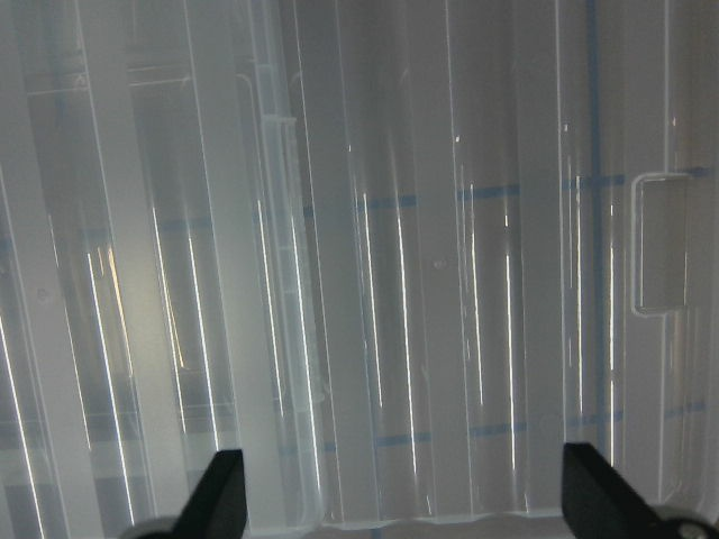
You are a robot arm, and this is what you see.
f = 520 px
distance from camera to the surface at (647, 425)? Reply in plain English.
The depth is 53.9 cm.
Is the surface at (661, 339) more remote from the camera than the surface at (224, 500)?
yes
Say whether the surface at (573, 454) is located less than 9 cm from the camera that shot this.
no
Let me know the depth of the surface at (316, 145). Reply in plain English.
Depth: 48.5 cm.
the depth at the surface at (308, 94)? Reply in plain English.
Maybe 47.7 cm.
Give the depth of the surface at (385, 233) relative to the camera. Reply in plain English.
50.1 cm.
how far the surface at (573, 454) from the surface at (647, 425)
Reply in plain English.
Estimated: 48.0 cm.
